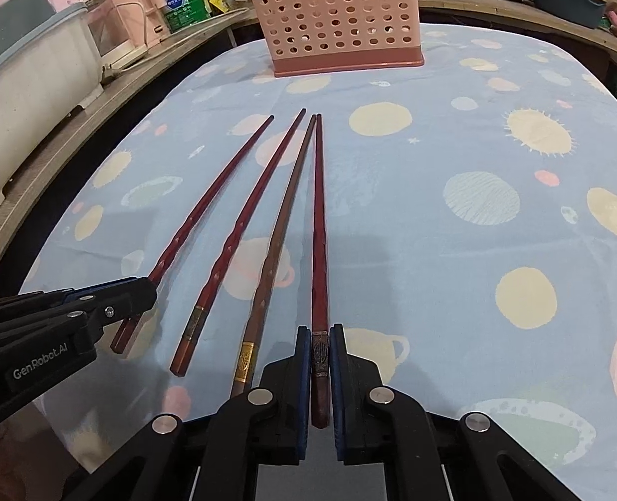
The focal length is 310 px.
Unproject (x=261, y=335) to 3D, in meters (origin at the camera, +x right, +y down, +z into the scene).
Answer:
(-0.024, 0.042, 0.150)

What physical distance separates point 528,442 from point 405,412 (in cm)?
8.1

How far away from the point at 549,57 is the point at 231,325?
53.3cm

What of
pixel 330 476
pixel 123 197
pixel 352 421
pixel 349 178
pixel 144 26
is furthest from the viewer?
pixel 144 26

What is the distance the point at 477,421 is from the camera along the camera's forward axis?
2.39 inches

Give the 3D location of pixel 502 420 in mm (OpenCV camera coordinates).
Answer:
(81, 71, 97)

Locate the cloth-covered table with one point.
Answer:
(494,250)

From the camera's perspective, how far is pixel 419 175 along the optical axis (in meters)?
0.189

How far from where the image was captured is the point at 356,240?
17.1 cm

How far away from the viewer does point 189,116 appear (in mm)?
341

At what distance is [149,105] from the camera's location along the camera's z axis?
434mm

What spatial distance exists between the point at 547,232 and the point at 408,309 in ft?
0.326

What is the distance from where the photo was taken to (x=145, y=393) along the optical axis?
0.473ft

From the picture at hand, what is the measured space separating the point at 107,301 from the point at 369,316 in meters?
0.129

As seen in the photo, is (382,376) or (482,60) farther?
(482,60)

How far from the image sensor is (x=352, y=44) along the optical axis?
29.3 cm

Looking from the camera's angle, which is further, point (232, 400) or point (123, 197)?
point (123, 197)

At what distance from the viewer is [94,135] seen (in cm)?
34.8
